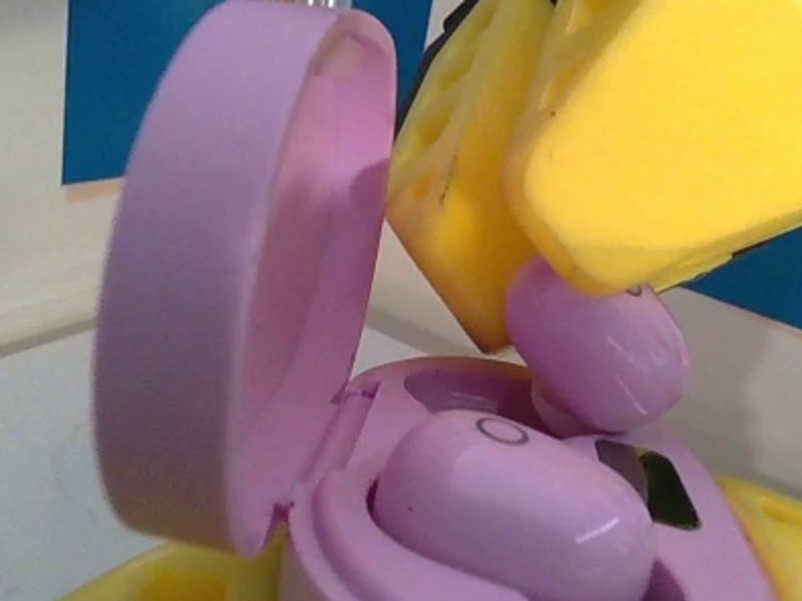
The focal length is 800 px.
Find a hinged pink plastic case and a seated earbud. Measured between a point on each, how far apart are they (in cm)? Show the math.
Hinged pink plastic case: pixel (218, 403), depth ≈ 6.2 cm
Seated earbud: pixel (514, 506), depth ≈ 6.6 cm
Difference across the image ≈ 2.5 cm
Depth difference = 6.6 - 6.2 = 0.4 cm
Straight-line distance = √(difference across the image² + depth difference²) = √(2.5² + 0.4²) = 2.5 cm
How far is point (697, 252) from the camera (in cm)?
7.6
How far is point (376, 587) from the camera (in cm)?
6.1
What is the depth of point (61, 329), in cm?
68.5
